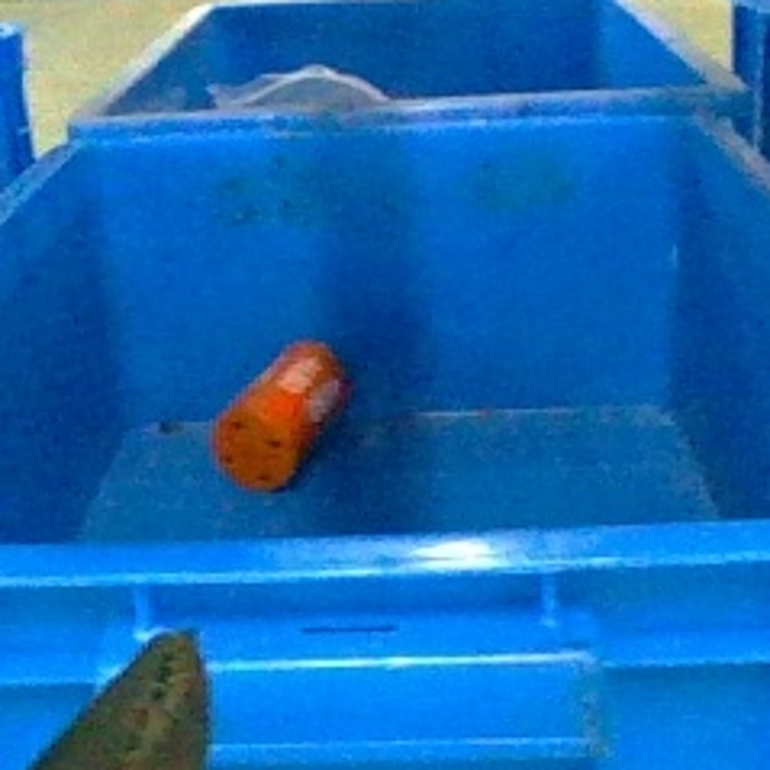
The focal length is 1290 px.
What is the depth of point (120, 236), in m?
0.652
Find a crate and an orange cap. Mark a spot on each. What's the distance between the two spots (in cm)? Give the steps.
Crate: pixel (401, 761), depth ≈ 28.1 cm
Orange cap: pixel (278, 413), depth ≈ 60.3 cm
Difference across the image ≈ 10.3 cm
Depth difference = 60.3 - 28.1 = 32.2 cm
Straight-line distance = √(difference across the image² + depth difference²) = √(10.3² + 32.2²) = 33.8 cm
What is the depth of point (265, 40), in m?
1.035
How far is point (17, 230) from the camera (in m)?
0.527
